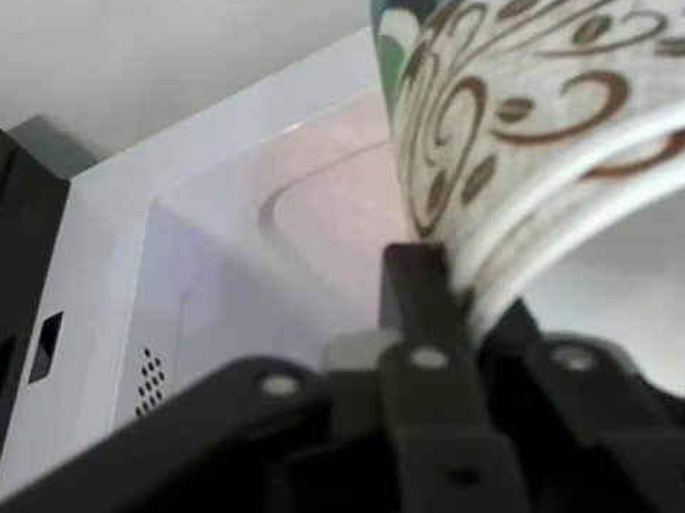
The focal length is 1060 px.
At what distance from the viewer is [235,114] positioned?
0.35m

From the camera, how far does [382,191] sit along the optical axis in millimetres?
354

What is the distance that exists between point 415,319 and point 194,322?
0.687ft

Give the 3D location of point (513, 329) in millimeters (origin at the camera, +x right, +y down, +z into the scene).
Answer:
(22, 10, 142)

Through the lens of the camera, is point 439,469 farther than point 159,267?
No

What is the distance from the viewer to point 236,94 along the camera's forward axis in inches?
14.00

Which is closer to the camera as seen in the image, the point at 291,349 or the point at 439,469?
the point at 439,469

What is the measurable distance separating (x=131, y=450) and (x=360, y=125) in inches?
9.31

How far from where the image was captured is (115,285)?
32.5cm

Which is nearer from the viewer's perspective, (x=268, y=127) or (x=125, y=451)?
(x=125, y=451)

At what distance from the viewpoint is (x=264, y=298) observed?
0.38m

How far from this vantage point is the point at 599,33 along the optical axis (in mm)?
156

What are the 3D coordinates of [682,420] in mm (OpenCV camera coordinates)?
(38, 18, 124)

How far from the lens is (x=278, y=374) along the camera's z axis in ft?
0.40

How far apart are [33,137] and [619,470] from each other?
33.4cm

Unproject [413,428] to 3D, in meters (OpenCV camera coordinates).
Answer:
(0.007, 0.017, 0.108)

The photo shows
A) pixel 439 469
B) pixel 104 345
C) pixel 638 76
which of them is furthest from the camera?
pixel 104 345

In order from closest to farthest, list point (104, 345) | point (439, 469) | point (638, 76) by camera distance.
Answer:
point (439, 469) < point (638, 76) < point (104, 345)

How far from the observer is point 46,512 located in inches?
3.83

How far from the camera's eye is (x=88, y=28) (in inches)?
14.27

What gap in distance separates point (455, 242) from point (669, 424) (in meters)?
0.05

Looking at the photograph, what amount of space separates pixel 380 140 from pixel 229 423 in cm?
23.3
